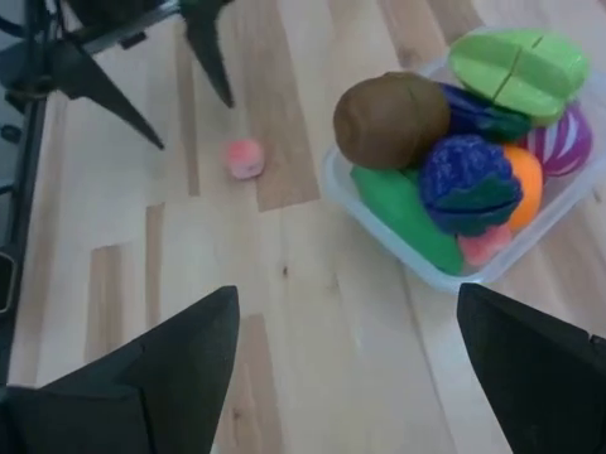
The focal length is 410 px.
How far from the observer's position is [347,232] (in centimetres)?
28.6

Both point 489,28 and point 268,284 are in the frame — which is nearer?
point 268,284

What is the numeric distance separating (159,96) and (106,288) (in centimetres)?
17.7

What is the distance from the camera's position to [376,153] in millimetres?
222

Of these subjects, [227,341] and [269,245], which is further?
[269,245]

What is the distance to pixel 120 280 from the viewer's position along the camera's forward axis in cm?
29.7

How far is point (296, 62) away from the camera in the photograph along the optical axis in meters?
0.36

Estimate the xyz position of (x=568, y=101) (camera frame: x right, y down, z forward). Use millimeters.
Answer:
(146, -69, 221)

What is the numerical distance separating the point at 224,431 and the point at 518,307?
21.0 cm

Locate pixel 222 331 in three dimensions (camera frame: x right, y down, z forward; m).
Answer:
(-0.018, 0.023, 0.090)

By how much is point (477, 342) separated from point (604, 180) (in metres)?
0.25

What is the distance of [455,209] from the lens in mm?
195

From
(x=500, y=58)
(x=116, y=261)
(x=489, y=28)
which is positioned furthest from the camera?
(x=489, y=28)

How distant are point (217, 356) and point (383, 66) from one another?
31.7 centimetres

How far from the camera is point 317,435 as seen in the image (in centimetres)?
23.5

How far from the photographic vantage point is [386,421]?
23.3cm

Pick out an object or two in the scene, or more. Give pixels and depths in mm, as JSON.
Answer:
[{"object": "blue bumpy berry", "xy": [470, 175], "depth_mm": 189}, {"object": "brown kiwi", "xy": [392, 120], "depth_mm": 216}]

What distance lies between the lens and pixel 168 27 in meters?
0.41
